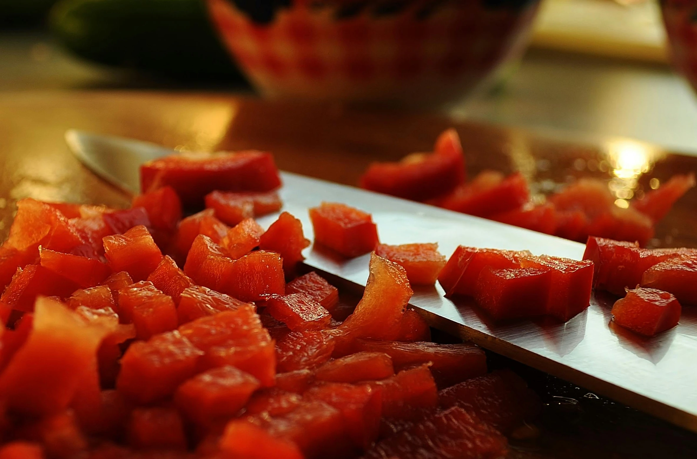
- What would the red bell pepper cube seen at (211, 174) measure tip to tip? Tell me briefly.
- My estimate is 0.030 m.
- Please report the distance between the lens and the red bell pepper cube seen at (211, 174). Tell me briefly.
- Looks like 0.232 m.
